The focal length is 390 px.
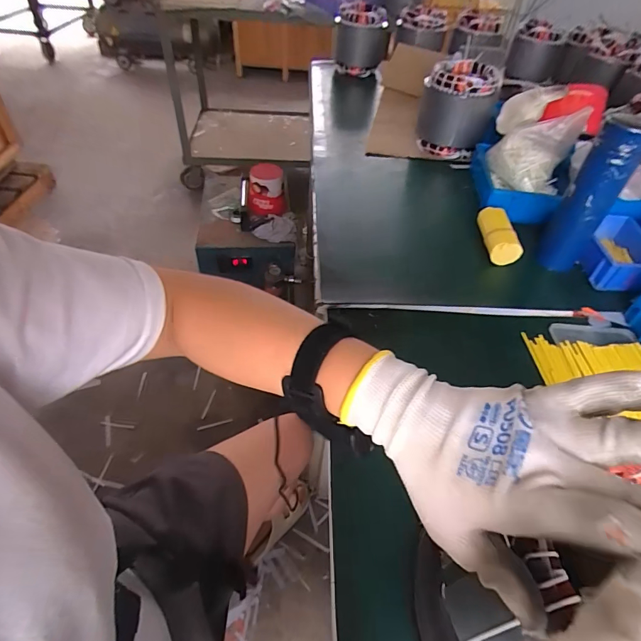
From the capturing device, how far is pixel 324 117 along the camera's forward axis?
3.354ft

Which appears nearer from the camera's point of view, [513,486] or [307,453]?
[513,486]

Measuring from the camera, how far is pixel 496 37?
1280 mm

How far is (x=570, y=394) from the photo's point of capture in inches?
7.96

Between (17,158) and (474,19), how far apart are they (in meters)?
2.140

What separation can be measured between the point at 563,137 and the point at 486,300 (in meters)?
0.393

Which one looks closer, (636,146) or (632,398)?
(632,398)

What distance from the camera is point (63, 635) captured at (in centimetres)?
21.9

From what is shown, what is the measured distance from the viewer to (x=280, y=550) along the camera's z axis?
1.026m

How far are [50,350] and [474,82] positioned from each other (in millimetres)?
876

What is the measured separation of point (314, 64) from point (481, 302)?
123.9cm

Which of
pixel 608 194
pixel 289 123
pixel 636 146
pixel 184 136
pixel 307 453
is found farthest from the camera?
pixel 289 123

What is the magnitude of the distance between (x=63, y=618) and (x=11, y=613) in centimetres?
3.4

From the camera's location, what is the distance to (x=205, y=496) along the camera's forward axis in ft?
1.810

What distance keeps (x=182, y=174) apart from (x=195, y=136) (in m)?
0.280

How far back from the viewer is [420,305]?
55.9 centimetres

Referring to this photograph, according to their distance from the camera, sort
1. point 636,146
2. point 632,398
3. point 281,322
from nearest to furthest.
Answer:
point 632,398, point 281,322, point 636,146

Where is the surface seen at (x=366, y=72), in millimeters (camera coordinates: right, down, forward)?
(153, -830, 1321)

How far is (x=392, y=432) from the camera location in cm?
23.4

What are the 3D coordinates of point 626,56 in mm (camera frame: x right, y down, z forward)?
(883, -763, 1140)

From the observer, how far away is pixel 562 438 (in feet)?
0.639

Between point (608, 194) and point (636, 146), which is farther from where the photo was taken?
point (608, 194)

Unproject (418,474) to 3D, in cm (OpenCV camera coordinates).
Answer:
(5.6, 8.7, 22.4)
